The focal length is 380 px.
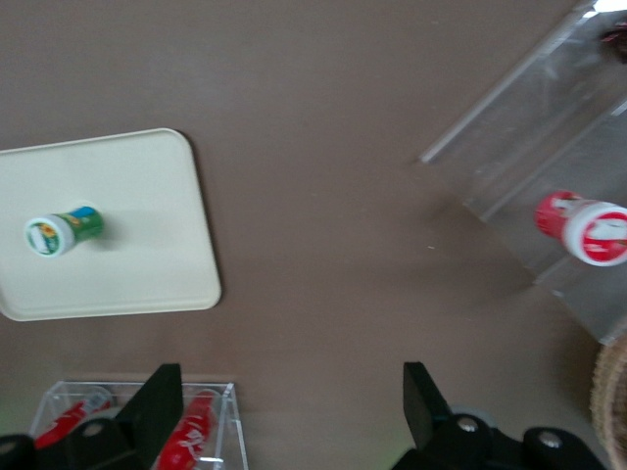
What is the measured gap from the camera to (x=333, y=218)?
52.0cm

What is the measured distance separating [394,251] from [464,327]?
157 mm

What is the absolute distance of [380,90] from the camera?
1.532 feet

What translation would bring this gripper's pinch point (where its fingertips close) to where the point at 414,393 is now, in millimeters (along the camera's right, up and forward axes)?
(40, 4, -36)

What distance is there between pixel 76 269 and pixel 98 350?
145mm

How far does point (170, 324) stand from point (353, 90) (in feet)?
1.46

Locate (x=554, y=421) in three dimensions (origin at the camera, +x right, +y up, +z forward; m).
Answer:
(0.363, -0.286, 0.573)

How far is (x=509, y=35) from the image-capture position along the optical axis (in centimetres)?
43.5

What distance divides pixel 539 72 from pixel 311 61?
27.2cm

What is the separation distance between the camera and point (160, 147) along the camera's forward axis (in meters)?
0.51

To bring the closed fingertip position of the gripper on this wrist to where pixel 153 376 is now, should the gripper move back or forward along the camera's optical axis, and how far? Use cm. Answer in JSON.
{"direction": "back", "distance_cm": 3.0}

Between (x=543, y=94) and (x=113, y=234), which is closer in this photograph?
(x=543, y=94)

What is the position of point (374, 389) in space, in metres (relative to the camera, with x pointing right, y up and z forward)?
(0.089, -0.242, 0.591)

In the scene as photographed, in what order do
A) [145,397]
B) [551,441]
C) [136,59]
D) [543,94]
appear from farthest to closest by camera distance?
1. [136,59]
2. [543,94]
3. [145,397]
4. [551,441]

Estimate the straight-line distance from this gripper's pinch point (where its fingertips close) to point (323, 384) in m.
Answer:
0.48

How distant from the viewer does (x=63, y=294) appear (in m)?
0.60

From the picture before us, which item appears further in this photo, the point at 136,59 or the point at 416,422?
the point at 136,59

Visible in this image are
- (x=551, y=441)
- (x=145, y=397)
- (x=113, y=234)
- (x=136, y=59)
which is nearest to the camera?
(x=551, y=441)

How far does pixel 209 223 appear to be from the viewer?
1.773 feet

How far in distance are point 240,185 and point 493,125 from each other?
0.34 meters

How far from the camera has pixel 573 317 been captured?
523 mm

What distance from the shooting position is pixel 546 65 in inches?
17.28

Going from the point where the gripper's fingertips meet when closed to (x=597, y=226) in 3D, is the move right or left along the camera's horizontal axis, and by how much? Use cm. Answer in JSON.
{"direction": "right", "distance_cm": 24.7}

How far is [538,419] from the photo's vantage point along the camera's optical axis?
576mm

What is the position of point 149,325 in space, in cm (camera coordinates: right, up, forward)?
(-27.0, -14.4, 60.1)

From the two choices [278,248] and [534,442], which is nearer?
[534,442]

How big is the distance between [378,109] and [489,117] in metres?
0.14
